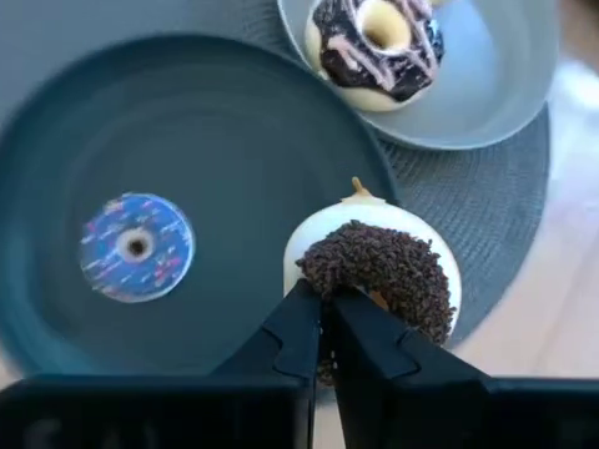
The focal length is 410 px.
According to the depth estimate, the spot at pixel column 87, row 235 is 7.0 inches from the camera.
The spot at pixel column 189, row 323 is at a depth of 7.6 inches.
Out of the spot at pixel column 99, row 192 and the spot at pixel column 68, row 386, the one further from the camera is the spot at pixel column 99, row 192.
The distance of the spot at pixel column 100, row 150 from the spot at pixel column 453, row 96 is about 8.6 inches.
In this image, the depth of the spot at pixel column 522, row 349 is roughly 10.0 inches.
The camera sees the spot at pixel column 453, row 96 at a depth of 10.7 inches.
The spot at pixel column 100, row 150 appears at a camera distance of 7.8 inches.
